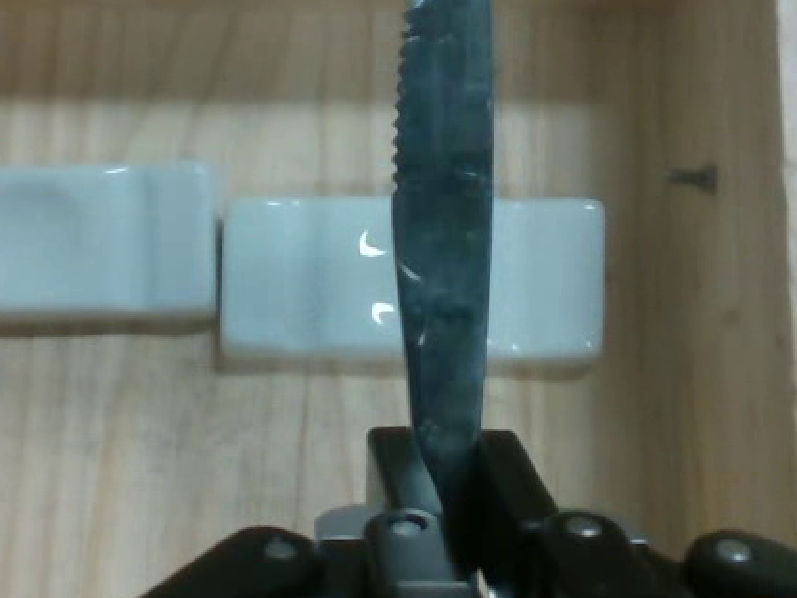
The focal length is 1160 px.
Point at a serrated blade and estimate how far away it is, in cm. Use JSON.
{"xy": [447, 100], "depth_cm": 16.6}
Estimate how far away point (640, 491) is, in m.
0.324
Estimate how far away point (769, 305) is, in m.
0.254
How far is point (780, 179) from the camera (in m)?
0.249
